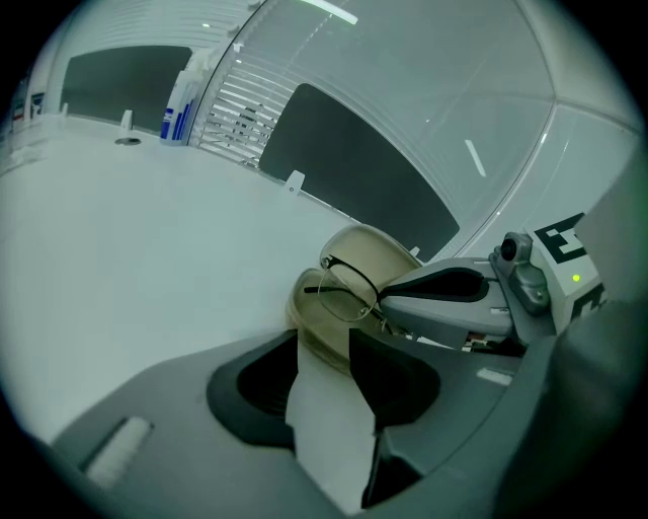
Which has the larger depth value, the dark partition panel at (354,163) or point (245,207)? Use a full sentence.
Of the dark partition panel at (354,163) and point (245,207), the more distant from the viewpoint is the dark partition panel at (354,163).
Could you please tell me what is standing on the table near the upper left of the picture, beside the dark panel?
White and blue bottles
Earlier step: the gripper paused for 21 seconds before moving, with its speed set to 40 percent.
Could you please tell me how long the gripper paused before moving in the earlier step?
21 seconds
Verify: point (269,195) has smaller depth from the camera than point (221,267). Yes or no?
No.
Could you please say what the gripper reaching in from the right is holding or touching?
A pair of eyeglasses
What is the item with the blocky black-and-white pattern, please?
A visual marker tag
